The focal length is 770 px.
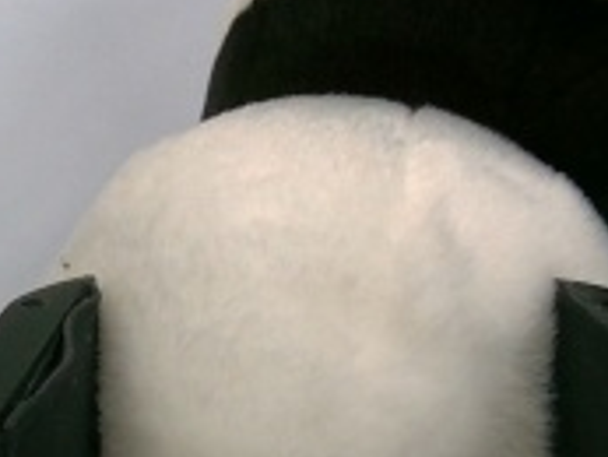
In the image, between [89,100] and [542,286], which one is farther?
[89,100]

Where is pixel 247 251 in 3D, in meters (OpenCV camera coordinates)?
(-0.007, 0.003, 0.099)

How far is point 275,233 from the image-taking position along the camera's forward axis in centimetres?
10.0

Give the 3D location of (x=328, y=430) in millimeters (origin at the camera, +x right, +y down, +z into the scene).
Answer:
(3, 25, 91)

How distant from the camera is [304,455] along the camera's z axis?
90mm

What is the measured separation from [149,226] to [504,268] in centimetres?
4.9

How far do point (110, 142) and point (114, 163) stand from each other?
1.1 centimetres

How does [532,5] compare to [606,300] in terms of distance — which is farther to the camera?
[532,5]

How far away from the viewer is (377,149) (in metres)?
0.112

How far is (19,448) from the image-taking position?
6.8 cm

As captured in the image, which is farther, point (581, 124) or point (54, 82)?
point (54, 82)

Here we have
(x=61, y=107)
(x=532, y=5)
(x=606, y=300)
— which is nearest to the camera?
(x=606, y=300)

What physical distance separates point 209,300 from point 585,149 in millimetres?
78

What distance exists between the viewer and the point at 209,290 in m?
0.098

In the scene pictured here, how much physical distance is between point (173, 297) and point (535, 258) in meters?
0.048

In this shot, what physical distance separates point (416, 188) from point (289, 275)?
2.1 cm

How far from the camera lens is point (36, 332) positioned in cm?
8.6

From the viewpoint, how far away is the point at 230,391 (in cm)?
9.2

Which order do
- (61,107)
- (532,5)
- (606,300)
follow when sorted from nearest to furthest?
(606,300), (532,5), (61,107)

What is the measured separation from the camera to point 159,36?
1.056 ft

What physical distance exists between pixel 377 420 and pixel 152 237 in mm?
40

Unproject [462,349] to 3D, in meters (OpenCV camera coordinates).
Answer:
(0.020, 0.015, 0.096)

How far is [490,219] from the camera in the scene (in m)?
0.103
